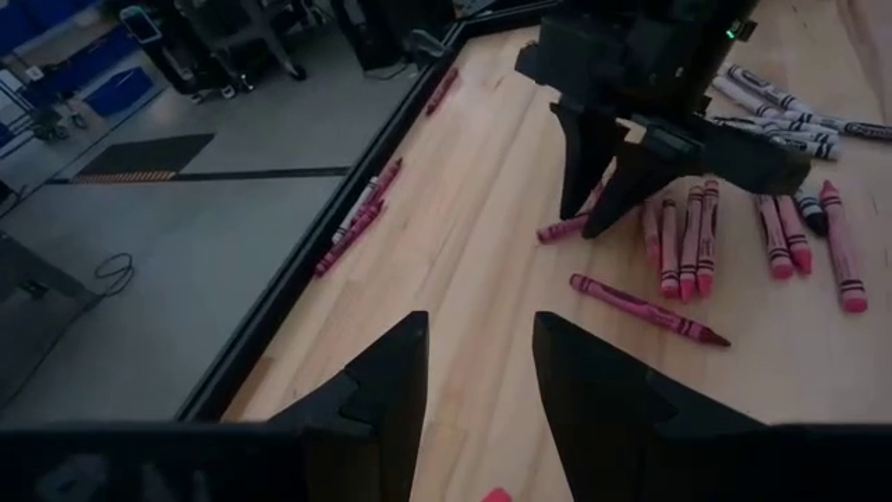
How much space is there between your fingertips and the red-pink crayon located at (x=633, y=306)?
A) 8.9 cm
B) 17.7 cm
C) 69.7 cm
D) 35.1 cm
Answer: B
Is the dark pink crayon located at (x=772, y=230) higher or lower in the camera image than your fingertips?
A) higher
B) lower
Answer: A
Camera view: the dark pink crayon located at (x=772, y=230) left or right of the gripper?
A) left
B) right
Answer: B
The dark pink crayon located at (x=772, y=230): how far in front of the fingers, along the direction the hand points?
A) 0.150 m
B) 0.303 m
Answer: A
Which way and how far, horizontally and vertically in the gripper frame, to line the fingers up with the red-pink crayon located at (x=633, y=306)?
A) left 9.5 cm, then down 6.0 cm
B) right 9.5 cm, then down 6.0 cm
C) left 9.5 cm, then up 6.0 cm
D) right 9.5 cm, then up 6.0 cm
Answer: B
